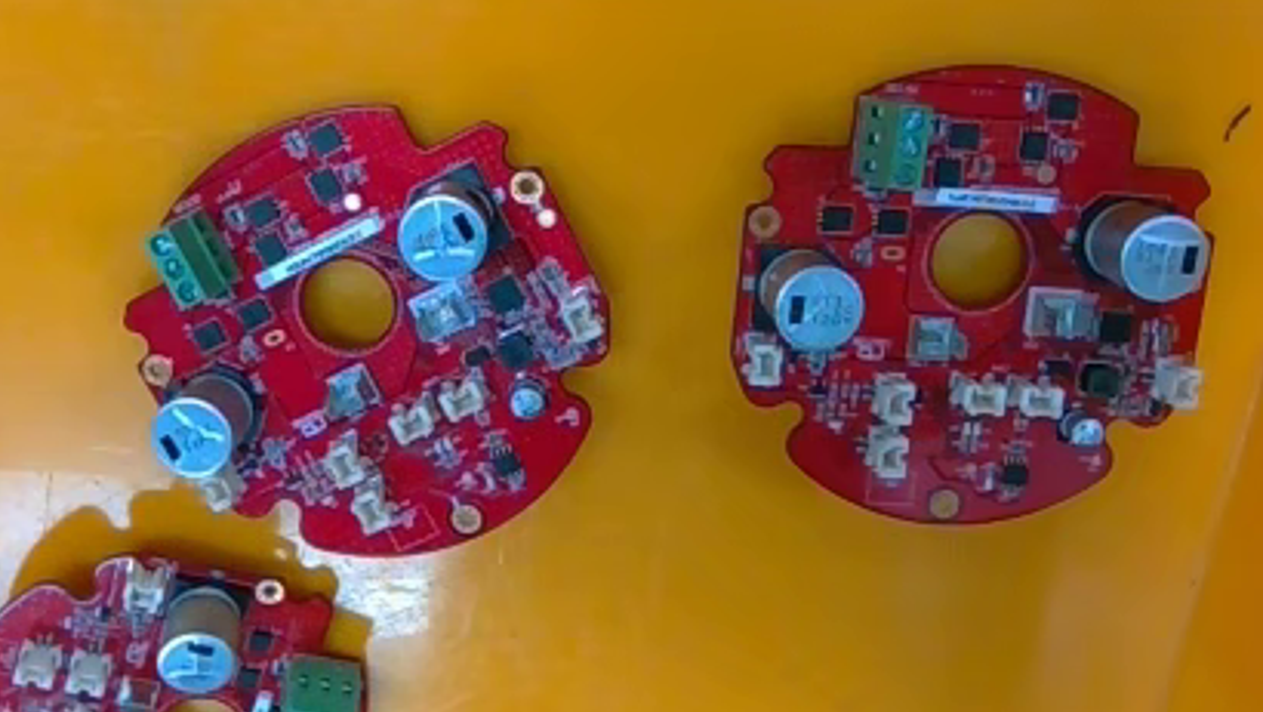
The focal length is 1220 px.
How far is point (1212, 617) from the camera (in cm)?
26.2
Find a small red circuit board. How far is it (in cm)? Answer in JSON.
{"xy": [81, 679], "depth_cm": 25.7}
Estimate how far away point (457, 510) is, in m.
0.244
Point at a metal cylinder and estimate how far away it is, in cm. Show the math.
Position in the image: (1156, 254)
Edges: (1128, 289), (1167, 211)
Span in pixels = √((1167 - 1128)² + (289 - 211)²) = 87 px
Real span ≈ 1.5 cm
Distance from the camera = focal length × real span / span in pixels = 1220 × 1.5 / 87 = 21.0 cm
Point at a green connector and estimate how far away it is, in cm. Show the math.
Position in the image: (328, 698)
Edges: (286, 693), (359, 702)
Span in pixels = √((359 - 286)² + (702 - 693)²) = 74 px
Real span ≈ 1.6 cm
Distance from the camera = focal length × real span / span in pixels = 1220 × 1.6 / 74 = 26.4 cm
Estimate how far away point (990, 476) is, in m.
0.240
